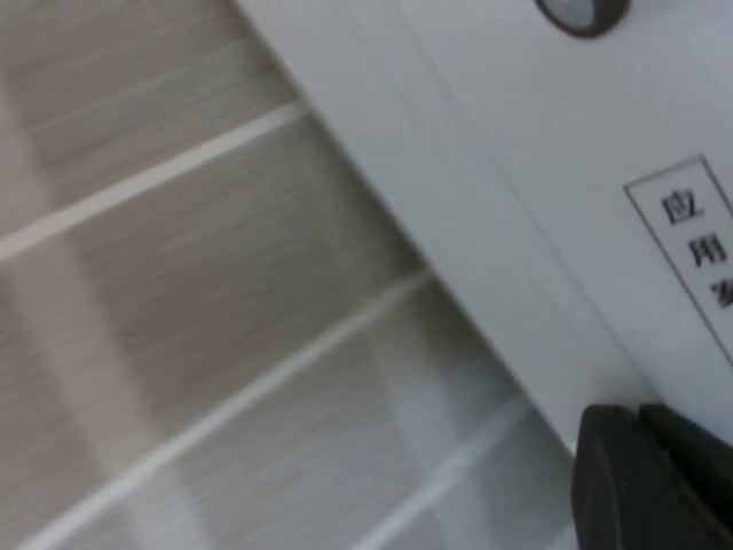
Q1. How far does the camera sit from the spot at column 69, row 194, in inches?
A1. 5.1 in

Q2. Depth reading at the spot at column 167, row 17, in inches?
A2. 5.5 in

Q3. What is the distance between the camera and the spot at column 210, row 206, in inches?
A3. 5.6 in

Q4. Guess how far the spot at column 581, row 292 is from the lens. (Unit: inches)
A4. 4.4 in

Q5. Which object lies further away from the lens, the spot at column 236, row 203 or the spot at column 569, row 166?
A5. The spot at column 236, row 203

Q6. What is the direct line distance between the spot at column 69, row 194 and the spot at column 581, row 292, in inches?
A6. 3.7 in

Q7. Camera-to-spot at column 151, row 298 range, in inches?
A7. 5.4 in

